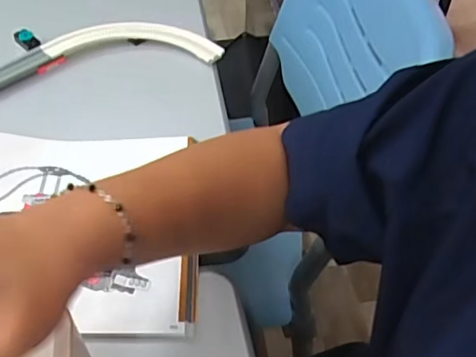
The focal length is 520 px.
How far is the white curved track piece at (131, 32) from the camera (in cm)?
54.9
